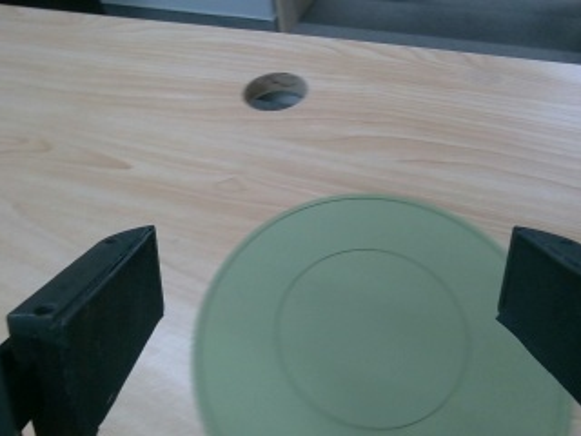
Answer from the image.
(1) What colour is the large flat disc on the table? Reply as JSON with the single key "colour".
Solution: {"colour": "green"}
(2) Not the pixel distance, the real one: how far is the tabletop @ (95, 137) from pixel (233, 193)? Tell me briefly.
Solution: The real-world distance between the tabletop @ (95, 137) and pixel (233, 193) is approximately 12.6 centimetres.
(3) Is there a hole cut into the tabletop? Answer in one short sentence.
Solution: Yes, there is a round hole in the tabletop.
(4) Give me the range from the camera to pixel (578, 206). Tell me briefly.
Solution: Measured from the camera, pixel (578, 206) is 20.9 centimetres away.
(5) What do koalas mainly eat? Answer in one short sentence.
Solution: Koalas mainly eat eucalyptus leaves.
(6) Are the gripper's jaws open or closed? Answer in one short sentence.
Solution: The gripper's jaws are open.
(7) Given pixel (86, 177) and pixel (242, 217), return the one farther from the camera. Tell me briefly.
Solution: Checking pixel (86, 177) against pixel (242, 217), the farther from the camera turns out to be pixel (86, 177).
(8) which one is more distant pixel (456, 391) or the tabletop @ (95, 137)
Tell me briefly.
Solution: For pixel (456, 391) versus the tabletop @ (95, 137), the deeper object is the tabletop @ (95, 137).
